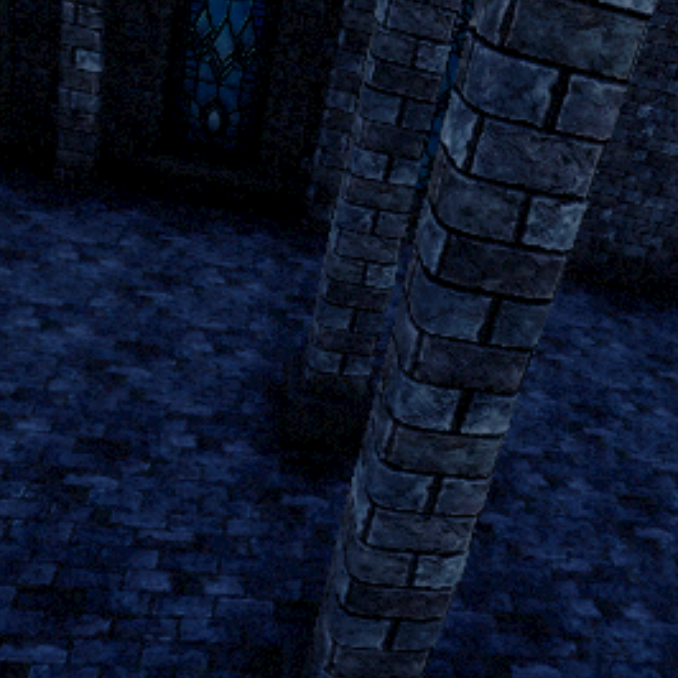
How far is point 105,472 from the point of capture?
6.24 m

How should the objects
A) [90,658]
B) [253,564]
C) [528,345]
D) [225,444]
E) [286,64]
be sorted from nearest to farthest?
[528,345]
[90,658]
[253,564]
[225,444]
[286,64]

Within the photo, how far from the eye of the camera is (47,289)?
8.43 metres

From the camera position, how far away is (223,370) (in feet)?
25.3

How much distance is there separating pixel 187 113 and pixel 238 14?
1404 mm

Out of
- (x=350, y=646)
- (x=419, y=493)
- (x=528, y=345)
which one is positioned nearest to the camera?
(x=528, y=345)

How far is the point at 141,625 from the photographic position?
201 inches

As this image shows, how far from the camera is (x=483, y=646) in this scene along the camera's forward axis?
533cm

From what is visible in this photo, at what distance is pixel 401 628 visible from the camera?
3679mm

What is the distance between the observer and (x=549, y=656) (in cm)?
533

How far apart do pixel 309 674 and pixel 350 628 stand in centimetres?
63

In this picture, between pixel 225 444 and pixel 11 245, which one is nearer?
pixel 225 444

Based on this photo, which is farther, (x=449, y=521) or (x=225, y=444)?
(x=225, y=444)

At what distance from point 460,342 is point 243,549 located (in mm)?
3316

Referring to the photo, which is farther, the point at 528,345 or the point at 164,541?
the point at 164,541

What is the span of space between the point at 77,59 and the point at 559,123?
859cm

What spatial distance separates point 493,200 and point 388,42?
120 inches

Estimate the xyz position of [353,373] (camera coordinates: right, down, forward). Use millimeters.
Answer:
(157, 278, 6606)

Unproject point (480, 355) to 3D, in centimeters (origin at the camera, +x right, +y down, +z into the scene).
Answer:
(55, 6, 301)

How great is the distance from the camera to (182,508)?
6.04m

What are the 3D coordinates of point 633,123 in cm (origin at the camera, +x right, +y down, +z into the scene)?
(399, -290, 1049)

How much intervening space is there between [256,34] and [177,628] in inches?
298

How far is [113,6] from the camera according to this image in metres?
9.95
